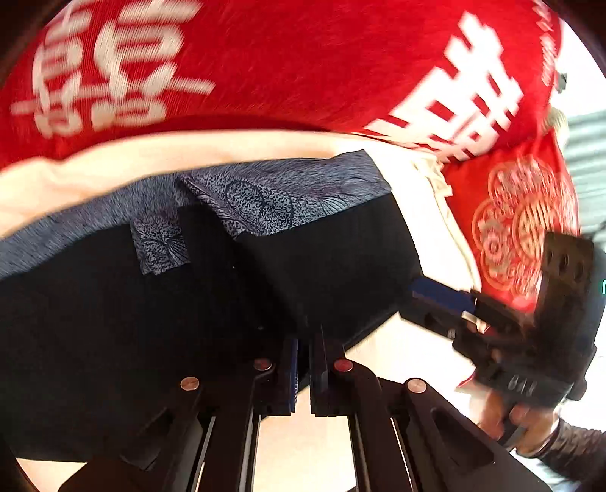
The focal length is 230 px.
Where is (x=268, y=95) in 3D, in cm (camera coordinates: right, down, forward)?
(-3.1, -13.7, 16.1)

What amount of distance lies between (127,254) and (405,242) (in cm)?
27.2

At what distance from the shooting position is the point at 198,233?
15.3 centimetres

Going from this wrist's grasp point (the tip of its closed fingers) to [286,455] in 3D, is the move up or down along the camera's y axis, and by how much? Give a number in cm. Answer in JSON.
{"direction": "down", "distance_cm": 15.6}

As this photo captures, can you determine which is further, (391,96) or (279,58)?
(391,96)

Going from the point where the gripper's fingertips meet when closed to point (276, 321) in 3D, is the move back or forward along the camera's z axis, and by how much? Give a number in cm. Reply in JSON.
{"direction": "forward", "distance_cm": 3.6}

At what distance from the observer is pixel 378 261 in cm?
22.6

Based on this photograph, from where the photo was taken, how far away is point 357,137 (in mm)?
270

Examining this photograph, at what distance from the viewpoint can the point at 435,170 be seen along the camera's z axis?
0.376 m

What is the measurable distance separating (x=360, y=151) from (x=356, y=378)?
9.51 inches

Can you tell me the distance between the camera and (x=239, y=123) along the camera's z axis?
0.598ft

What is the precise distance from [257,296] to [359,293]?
93 millimetres

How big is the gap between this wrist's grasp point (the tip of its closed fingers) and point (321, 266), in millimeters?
69

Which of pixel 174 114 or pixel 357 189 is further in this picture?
pixel 357 189

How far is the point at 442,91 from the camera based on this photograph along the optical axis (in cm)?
18.9

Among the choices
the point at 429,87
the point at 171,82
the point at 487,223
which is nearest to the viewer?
the point at 171,82

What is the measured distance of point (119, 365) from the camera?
11.1cm

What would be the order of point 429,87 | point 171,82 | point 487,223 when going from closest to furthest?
point 171,82, point 429,87, point 487,223

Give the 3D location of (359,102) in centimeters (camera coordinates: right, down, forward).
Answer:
(5.7, -16.2, 20.0)

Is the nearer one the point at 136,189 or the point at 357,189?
the point at 136,189

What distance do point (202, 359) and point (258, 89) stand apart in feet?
0.687

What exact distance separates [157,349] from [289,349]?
0.101 metres

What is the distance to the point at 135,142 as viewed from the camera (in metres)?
0.143

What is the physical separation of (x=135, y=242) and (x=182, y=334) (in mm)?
72

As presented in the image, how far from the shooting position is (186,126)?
0.158m

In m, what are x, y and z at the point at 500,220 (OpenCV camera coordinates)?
(0.405, -0.079, 0.355)

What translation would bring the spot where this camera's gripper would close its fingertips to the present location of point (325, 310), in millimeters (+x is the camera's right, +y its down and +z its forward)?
(17, 7, 57)
